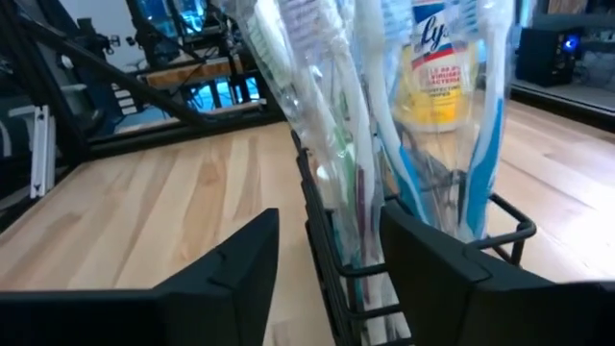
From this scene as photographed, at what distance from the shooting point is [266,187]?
371mm

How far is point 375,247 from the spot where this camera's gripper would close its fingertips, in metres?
0.023

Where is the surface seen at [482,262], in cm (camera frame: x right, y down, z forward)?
(3.8, 2.0, 6.7)

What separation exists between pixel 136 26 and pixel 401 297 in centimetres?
241.4

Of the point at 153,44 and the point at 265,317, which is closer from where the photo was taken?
the point at 265,317

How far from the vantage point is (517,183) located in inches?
11.85

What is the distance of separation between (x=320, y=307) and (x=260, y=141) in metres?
0.327

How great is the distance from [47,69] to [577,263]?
68.4 cm

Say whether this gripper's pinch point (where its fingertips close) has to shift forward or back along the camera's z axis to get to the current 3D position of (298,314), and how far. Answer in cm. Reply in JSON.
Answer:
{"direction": "forward", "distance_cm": 10.6}

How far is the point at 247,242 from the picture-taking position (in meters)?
0.077

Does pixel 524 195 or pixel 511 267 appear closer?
pixel 511 267

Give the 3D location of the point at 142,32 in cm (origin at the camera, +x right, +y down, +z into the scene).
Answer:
(-106.9, -90.5, 204.8)

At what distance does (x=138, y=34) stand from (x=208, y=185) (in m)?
2.089

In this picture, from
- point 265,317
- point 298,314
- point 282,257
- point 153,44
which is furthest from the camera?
point 153,44

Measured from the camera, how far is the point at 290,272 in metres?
0.249

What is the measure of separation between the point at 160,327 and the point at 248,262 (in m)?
0.033

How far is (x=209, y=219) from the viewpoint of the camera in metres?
0.330

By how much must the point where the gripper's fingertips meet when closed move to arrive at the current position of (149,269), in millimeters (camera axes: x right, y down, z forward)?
(-148, 69, 166)

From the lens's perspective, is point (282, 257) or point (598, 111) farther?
point (598, 111)

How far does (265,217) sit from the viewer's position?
9.5 centimetres

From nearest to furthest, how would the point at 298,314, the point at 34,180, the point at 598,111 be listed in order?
the point at 298,314, the point at 598,111, the point at 34,180

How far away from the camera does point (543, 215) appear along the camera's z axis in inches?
10.11

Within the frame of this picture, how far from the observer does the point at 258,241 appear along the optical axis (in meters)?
0.078

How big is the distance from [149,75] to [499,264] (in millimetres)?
1666

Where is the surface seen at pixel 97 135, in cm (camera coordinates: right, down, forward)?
(-38.9, -6.5, 58.3)

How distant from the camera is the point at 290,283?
23.9 centimetres

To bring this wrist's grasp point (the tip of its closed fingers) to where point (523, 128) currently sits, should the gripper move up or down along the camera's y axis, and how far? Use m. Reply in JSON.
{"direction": "up", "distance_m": 0.072}
